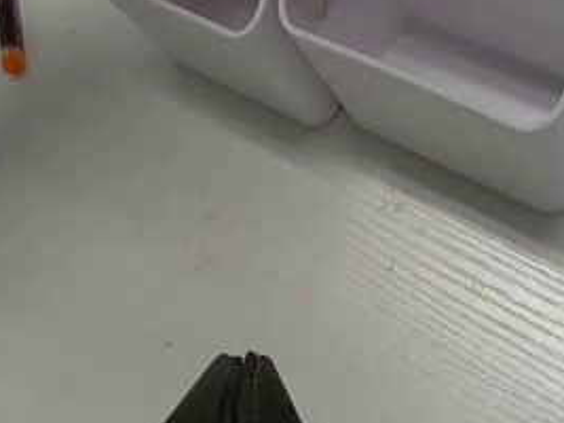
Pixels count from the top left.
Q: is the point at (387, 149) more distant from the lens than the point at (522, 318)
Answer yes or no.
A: yes
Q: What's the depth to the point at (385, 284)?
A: Roughly 29.2 cm.
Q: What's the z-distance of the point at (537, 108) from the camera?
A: Roughly 29.0 cm.
